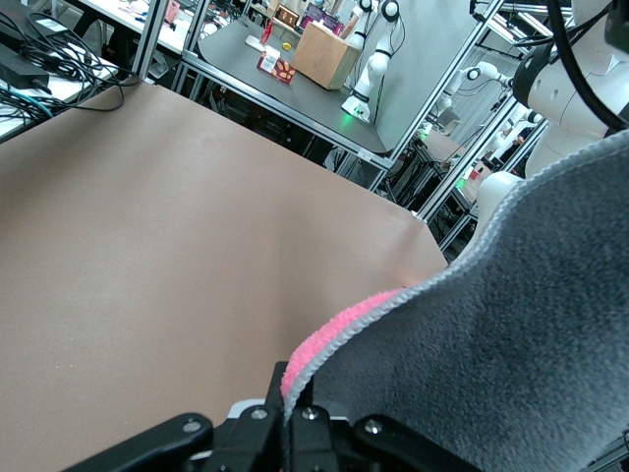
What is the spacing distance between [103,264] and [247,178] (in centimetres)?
53.7

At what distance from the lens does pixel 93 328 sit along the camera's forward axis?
51.6 cm

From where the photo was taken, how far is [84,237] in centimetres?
62.8

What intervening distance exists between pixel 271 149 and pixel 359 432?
1294 mm

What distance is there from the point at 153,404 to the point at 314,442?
0.46 m

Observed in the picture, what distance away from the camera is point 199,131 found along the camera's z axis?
115.6cm

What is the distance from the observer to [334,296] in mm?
855

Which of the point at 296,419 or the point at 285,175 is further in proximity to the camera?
the point at 285,175

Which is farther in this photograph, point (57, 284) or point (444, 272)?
point (57, 284)

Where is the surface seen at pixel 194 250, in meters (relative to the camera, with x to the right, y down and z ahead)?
(-0.240, 0.019, 0.739)

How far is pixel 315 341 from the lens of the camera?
135 millimetres

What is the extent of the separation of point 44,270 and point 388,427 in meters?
0.60

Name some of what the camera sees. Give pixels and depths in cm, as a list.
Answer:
- towel [512,343]: 17.5 cm

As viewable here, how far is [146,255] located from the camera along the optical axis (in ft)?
2.19

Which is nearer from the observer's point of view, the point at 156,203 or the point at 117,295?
the point at 117,295

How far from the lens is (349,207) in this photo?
1.28 meters

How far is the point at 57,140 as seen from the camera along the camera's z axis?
0.78 metres

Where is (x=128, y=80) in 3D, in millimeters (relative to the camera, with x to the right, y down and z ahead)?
(-578, -489, 1154)
